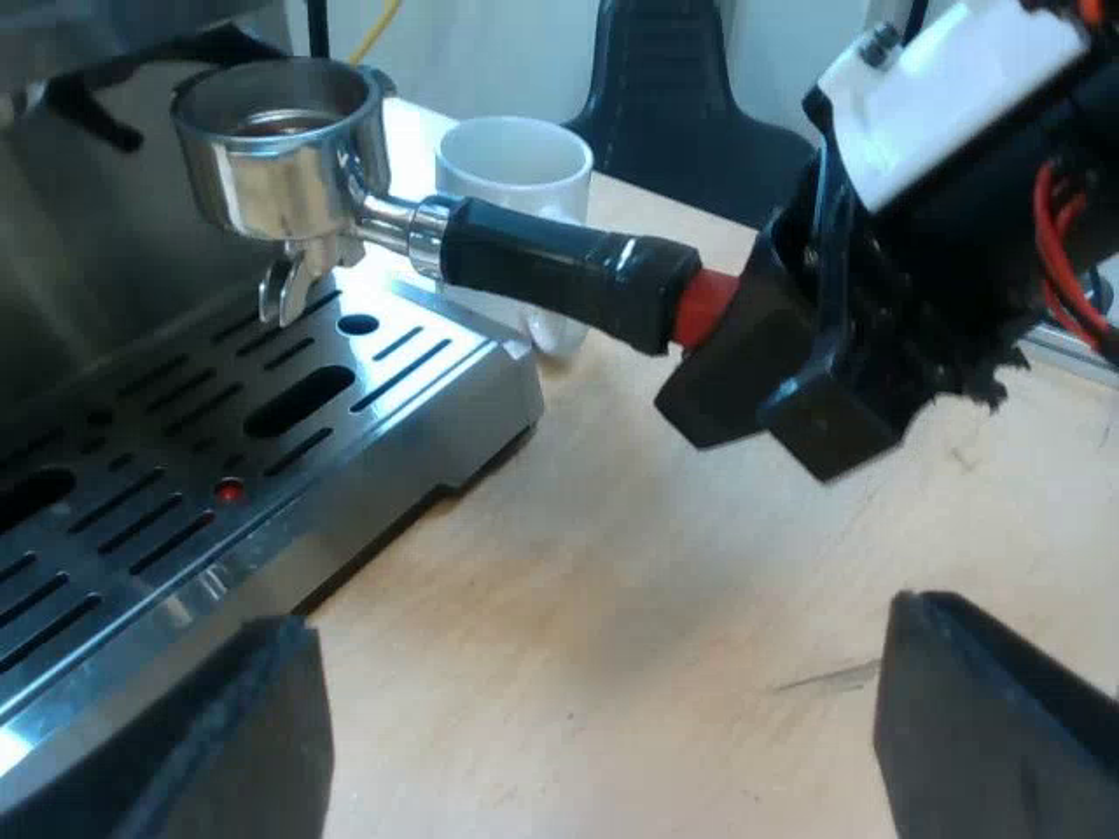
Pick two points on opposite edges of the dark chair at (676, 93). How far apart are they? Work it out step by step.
Actual size ≈ 25.8 cm
Endpoints: (595, 64), (807, 141)
Size in the image = √((807 − 595)² + (141 − 64)²) = 226 px
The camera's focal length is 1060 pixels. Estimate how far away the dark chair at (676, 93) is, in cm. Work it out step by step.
Depth = focal length × actual size / size in the image = 1060 × 25.8 / 226 = 121.0 cm
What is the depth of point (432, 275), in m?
0.327
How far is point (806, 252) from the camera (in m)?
0.243
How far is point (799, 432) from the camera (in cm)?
20.0
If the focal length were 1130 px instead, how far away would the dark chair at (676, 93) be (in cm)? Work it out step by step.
Depth = focal length × actual size / size in the image = 1130 × 25.8 / 226 = 129.0 cm
